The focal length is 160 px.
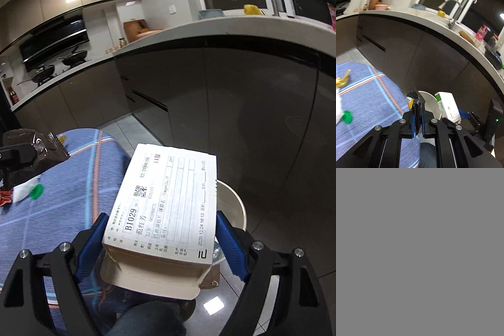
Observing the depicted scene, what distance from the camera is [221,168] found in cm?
61.2

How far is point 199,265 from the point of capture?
83mm

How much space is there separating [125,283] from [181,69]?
62.3cm

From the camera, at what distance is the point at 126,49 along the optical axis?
0.861 metres

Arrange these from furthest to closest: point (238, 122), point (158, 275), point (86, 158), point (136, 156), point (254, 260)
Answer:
1. point (238, 122)
2. point (86, 158)
3. point (136, 156)
4. point (158, 275)
5. point (254, 260)

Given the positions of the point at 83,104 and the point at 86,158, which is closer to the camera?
the point at 86,158

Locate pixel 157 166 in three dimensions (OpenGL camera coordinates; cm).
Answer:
(-0.9, 0.1, -13.0)

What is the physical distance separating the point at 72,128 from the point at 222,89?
1653 millimetres

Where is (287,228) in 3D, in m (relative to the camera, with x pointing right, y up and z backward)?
(0.370, -0.181, -0.363)

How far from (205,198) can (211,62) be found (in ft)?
1.387

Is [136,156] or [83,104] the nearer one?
[136,156]

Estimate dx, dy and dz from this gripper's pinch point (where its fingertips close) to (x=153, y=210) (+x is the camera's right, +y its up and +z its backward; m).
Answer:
(-0.007, 0.011, 0.024)

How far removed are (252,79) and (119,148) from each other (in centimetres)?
33.9

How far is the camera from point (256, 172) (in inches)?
16.81

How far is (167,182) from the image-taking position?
0.120 metres

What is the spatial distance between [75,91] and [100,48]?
805mm

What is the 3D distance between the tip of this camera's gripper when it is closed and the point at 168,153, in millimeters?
54

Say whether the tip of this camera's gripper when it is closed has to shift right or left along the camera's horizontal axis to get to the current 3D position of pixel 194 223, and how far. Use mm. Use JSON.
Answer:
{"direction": "right", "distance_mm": 21}

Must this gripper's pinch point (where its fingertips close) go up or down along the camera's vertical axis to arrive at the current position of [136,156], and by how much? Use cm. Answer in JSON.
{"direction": "up", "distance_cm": 5.0}

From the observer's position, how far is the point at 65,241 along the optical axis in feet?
0.540

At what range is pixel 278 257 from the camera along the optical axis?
0.062 metres

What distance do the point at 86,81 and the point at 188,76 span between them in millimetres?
1320

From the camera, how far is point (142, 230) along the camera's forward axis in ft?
0.310

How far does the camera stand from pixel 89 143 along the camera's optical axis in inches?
13.09

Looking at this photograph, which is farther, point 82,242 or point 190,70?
point 190,70

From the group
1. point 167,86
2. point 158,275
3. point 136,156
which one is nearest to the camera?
point 158,275

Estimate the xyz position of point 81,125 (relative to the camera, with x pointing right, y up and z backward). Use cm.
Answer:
(-95.3, 47.8, -153.7)
